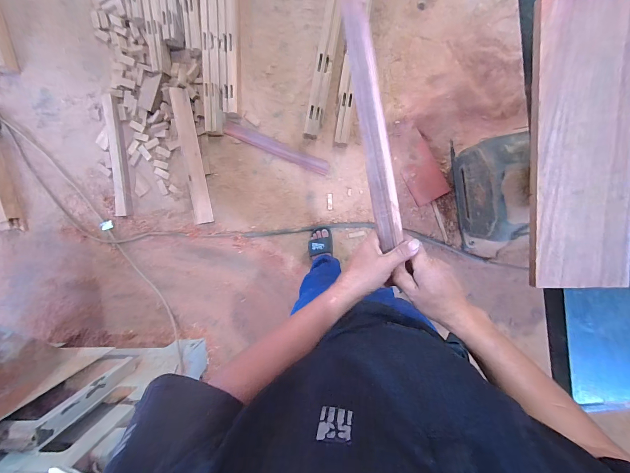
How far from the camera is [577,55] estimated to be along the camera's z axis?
439mm

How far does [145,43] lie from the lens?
1236 mm

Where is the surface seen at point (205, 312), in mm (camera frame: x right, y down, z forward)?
(-561, 390, 1390)

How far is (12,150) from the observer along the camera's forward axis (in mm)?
1343

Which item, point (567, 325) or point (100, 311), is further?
point (100, 311)

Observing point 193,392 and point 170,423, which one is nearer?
point 170,423

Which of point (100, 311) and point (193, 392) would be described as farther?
point (100, 311)

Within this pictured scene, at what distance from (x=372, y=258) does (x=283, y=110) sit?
1100 mm

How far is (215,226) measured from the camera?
1.322 m

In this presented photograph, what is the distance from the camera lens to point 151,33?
1172 millimetres

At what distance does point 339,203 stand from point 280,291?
531 mm

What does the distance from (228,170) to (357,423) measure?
50.00 inches

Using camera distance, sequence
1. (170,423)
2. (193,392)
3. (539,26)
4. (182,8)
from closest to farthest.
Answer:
(170,423)
(193,392)
(539,26)
(182,8)

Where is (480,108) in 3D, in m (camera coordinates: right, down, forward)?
(0.732, -0.563, 1.200)

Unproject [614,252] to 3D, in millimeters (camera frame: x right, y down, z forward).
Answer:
(510, 28, 463)

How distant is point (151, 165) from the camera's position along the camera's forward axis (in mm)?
1311

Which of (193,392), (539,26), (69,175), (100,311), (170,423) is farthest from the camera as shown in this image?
(100,311)

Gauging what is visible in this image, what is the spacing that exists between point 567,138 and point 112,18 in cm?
174.2

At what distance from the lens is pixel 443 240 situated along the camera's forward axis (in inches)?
50.03

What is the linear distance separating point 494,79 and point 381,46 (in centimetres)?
50.0

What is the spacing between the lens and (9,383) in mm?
851

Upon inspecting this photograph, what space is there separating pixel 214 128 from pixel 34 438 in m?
1.205

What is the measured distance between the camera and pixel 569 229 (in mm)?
468
